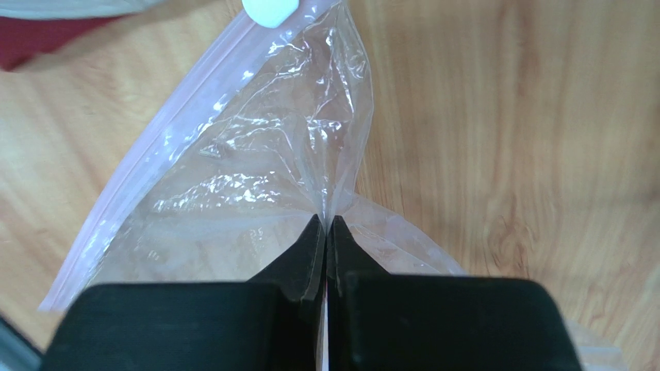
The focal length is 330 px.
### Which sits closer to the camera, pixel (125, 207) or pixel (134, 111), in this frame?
Pixel (134, 111), by the look of it.

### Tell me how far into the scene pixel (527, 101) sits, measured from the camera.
17.5 cm.

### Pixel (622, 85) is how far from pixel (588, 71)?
Just about 2.3 cm.

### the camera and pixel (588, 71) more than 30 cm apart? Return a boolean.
false

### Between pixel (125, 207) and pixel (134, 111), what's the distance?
Close to 6.3 cm.

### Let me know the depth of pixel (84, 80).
It's about 16.4 cm away.

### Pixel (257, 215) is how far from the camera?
Roughly 20.4 cm.

